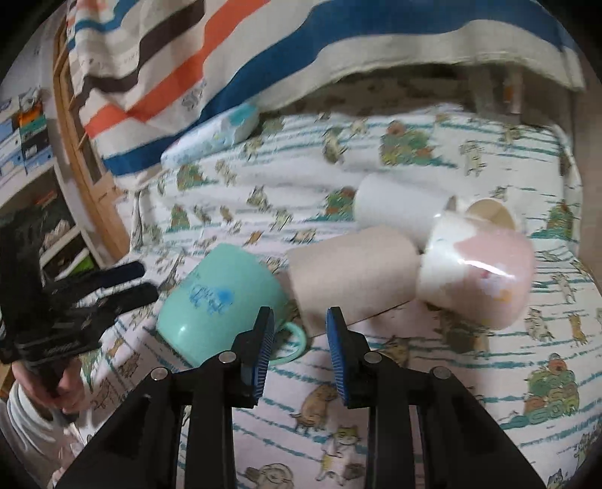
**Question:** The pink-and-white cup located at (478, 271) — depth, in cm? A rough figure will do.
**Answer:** I'd estimate 13 cm.

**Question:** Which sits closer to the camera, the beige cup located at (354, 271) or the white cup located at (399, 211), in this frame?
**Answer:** The beige cup is in front.

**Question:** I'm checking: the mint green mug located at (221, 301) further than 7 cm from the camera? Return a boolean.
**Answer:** True

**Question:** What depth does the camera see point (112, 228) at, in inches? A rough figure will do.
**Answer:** Its depth is about 43 in.

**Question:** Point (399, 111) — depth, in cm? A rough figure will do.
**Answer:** That's 28 cm.

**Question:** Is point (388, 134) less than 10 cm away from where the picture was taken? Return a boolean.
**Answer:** False

